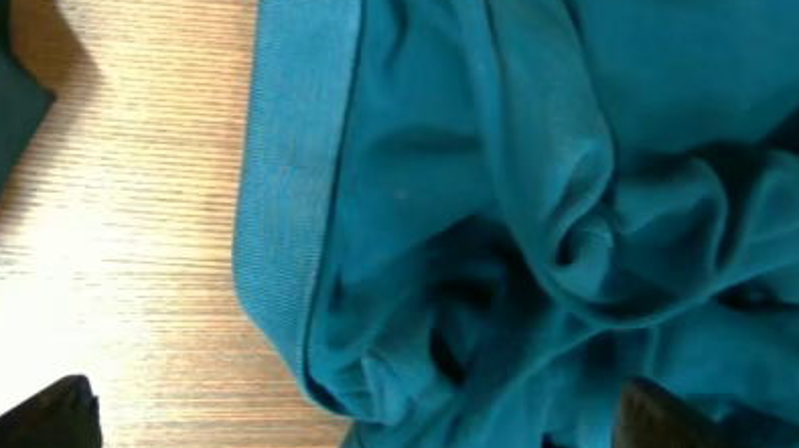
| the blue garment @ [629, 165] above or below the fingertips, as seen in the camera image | Above |
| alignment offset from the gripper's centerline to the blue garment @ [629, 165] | Right 90 mm and down 22 mm |
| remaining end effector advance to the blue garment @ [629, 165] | 129 mm |
